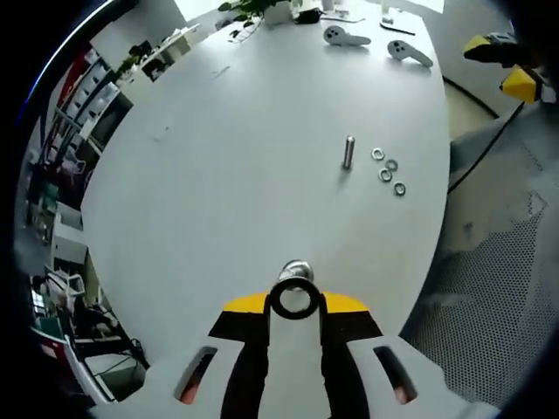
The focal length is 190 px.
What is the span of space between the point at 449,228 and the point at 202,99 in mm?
573

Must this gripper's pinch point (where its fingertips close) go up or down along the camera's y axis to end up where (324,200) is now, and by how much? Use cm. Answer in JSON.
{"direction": "up", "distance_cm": 6.6}

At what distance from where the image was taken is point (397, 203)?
211mm

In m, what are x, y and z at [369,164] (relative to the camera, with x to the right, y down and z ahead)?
(0.106, -0.066, 0.233)

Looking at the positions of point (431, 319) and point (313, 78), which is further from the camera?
point (313, 78)

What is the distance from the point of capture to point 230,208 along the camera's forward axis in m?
0.253

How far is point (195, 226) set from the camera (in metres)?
0.256

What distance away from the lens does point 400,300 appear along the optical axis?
0.583 feet

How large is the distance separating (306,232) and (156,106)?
2.166 feet

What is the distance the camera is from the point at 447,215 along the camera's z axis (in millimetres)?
197

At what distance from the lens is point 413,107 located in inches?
9.82

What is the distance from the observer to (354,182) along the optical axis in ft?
0.756

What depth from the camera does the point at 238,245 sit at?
235 millimetres

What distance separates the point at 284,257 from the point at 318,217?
64mm

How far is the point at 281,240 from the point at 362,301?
124mm

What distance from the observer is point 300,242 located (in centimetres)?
22.2

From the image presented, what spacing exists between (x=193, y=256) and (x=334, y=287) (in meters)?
0.202

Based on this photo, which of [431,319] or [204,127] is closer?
[431,319]

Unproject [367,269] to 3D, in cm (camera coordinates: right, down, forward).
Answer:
(8.7, 6.6, 19.8)

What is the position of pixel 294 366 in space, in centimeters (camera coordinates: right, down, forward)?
(0.3, 19.6, 17.6)

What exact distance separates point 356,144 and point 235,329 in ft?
0.860

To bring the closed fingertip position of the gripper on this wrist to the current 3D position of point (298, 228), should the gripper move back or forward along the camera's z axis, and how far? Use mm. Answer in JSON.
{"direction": "forward", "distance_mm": 102}

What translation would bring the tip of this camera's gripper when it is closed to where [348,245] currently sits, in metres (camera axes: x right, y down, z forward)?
(0.069, -0.012, 0.085)

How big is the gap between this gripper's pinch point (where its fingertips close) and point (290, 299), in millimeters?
96

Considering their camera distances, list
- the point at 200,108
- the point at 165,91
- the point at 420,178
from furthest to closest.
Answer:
the point at 165,91 → the point at 200,108 → the point at 420,178

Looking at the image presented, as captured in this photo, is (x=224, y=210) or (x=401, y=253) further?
(x=224, y=210)

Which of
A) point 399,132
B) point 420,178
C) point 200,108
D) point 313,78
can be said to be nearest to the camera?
point 420,178
